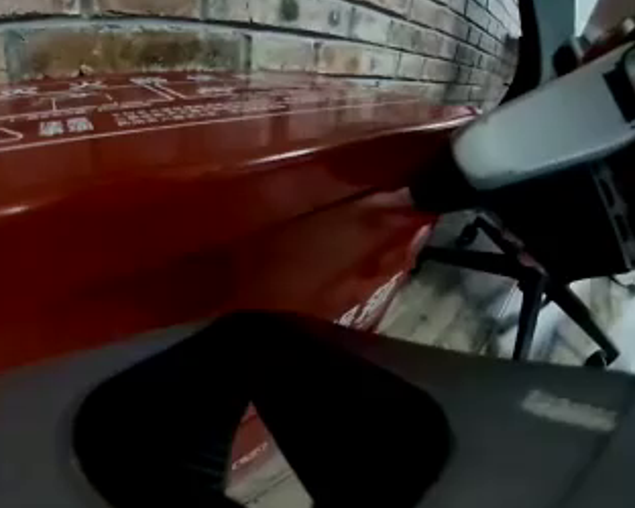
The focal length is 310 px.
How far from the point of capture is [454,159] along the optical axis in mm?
113

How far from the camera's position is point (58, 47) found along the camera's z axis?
0.156 meters

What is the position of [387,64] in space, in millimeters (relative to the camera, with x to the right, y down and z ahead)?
(148, -342, 508)

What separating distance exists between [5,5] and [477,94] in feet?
4.204

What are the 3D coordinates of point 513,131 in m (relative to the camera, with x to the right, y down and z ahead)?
(0.074, -0.040, 0.102)

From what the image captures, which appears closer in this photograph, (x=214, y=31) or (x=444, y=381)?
(x=444, y=381)

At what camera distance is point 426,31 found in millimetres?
545

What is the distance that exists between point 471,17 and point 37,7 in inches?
38.07

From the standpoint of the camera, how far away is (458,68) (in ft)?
2.505

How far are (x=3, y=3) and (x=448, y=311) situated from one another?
1.031 meters

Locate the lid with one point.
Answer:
[92,181]

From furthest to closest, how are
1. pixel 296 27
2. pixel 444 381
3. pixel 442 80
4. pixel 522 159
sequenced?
pixel 442 80 > pixel 296 27 > pixel 522 159 > pixel 444 381

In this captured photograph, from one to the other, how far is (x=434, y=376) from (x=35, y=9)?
32.5cm

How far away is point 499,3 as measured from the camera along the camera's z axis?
784 mm

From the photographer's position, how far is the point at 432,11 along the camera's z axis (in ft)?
1.711

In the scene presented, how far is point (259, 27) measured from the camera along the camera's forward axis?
285 mm

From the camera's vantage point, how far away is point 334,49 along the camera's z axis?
392mm

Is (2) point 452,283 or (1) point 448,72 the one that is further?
(2) point 452,283
